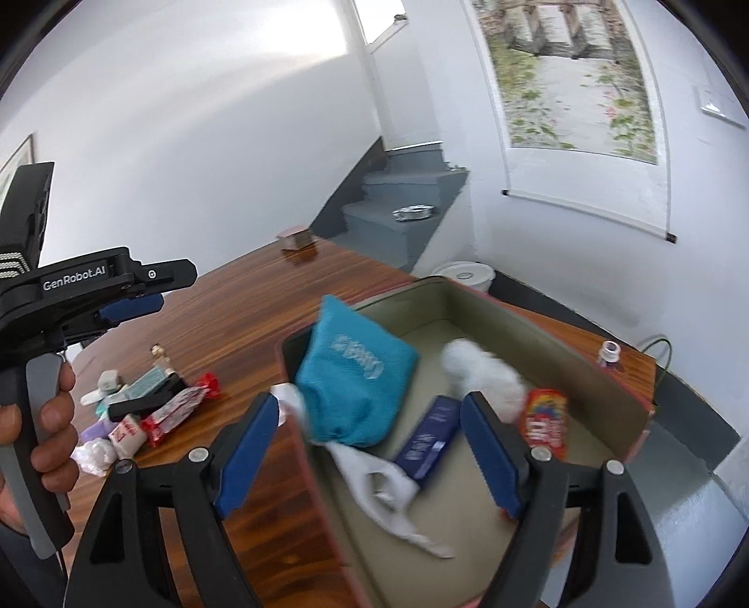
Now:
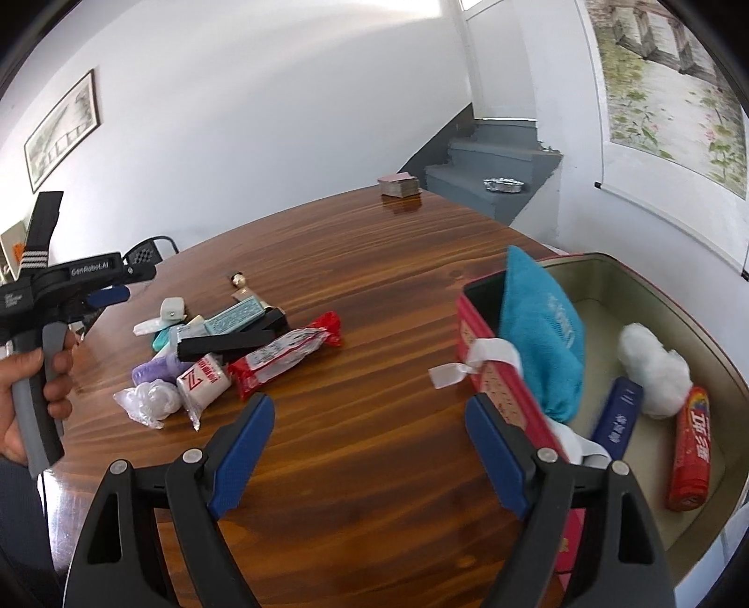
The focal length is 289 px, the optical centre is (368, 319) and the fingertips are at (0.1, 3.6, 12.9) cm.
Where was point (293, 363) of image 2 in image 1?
[185, 415]
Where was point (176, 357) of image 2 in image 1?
[109, 419]
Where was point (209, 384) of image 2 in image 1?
[130, 437]
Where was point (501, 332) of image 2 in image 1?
[297, 376]
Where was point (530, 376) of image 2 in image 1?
[311, 410]
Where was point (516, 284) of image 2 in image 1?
[318, 332]
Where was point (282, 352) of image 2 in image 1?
[175, 408]
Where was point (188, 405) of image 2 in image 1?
[120, 455]
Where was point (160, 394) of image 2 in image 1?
[99, 448]
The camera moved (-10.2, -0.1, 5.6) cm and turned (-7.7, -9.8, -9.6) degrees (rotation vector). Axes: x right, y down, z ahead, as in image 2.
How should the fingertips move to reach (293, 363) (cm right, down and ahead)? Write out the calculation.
Match in image 1: (185, 415)
Lens distortion: too large to triangulate
Estimated depth ≈ 24.9 cm
Right of the camera ≈ -6.7 cm
Down from the camera ≈ 3.9 cm
From the fingertips = (right, down, depth) − fingertips = (-6.7, 3.9, 24.9) − (0.1, 3.6, 12.9) = (-6.8, 0.3, 12.0) cm
Would closing now pinch that exact spot? no
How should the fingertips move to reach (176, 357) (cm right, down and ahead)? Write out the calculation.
Match in image 1: (109, 419)
Lens distortion: too large to triangulate
Estimated depth ≈ 25.8 cm
Right of the camera ≈ -20.6 cm
Down from the camera ≈ 4.1 cm
From the fingertips = (right, down, depth) − fingertips = (-20.6, 4.1, 25.8) − (0.1, 3.6, 12.9) = (-20.7, 0.5, 12.9) cm
Would closing now pinch that exact spot? no
